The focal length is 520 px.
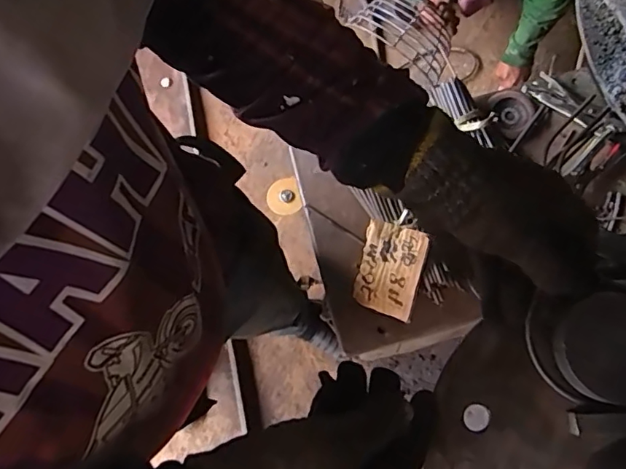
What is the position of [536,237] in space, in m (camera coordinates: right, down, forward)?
(0.145, 0.002, 0.327)

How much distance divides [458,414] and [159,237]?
23.7 cm

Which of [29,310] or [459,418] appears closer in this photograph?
[29,310]

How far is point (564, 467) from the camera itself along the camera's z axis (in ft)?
1.145

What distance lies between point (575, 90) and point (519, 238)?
565 millimetres

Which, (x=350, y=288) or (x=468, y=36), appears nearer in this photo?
(x=350, y=288)

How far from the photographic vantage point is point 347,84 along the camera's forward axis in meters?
0.317

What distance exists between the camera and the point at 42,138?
0.582 feet

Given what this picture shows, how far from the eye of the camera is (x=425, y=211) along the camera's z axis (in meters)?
0.341

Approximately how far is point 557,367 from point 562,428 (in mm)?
40

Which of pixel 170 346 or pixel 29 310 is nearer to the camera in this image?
pixel 29 310

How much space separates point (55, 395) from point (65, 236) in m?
0.079

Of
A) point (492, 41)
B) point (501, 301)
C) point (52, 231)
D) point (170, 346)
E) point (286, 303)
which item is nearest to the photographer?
point (52, 231)

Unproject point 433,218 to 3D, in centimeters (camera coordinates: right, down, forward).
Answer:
(8.0, -1.0, 34.0)

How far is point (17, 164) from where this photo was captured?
0.581 feet

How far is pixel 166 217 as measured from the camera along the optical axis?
288 millimetres

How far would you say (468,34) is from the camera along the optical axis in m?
1.379

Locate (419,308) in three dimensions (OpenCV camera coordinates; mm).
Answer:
(151, 103, 735)

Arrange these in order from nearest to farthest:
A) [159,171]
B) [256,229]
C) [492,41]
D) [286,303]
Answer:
[159,171] < [256,229] < [286,303] < [492,41]

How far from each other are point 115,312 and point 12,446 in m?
0.068

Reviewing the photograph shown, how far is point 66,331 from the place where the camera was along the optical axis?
0.259 meters

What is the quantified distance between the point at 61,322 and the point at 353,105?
190mm

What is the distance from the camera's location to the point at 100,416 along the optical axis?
0.285m
